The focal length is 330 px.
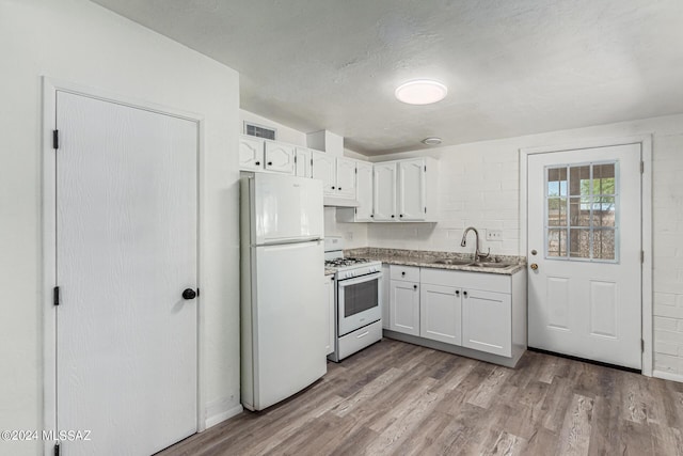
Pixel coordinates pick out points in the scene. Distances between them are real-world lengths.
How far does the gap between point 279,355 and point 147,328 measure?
0.92m

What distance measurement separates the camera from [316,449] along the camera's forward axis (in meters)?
2.01

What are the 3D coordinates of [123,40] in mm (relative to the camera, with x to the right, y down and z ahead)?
(-1160, -998, 1759)

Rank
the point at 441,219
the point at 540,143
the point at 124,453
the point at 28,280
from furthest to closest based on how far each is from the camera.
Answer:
the point at 441,219, the point at 540,143, the point at 124,453, the point at 28,280

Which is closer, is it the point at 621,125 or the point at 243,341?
the point at 243,341

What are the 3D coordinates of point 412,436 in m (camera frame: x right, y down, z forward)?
(0.46, 1.34, 2.14)

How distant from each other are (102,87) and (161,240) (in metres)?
0.85

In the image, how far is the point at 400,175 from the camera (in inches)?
163

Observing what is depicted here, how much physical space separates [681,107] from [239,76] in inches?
140

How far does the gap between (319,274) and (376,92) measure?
1525mm

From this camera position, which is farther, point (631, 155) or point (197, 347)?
point (631, 155)

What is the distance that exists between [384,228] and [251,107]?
2517 millimetres

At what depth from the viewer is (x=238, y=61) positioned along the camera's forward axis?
84.6 inches

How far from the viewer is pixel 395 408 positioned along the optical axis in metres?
2.45

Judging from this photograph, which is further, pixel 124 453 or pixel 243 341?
pixel 243 341

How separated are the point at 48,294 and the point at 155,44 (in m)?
1.43

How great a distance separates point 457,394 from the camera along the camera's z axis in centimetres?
265

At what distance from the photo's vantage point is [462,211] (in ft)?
13.3

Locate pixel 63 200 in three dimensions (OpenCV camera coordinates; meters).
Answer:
(-1.32, -0.13, 1.58)

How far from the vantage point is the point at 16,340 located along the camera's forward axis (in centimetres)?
145

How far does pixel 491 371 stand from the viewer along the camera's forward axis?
3074mm

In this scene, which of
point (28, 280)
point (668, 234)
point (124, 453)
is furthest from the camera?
point (668, 234)

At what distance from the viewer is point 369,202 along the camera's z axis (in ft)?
14.0
